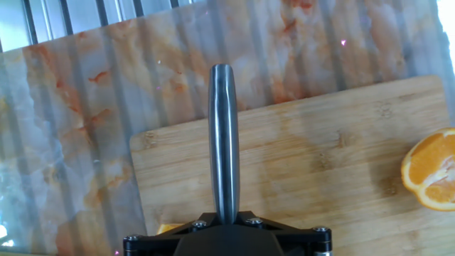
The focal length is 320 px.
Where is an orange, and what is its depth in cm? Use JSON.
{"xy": [429, 163], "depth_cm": 30.5}
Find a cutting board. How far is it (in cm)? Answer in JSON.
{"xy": [325, 144], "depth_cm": 34.0}
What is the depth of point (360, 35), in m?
0.355
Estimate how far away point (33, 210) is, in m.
0.354
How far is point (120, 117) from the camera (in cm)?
35.4
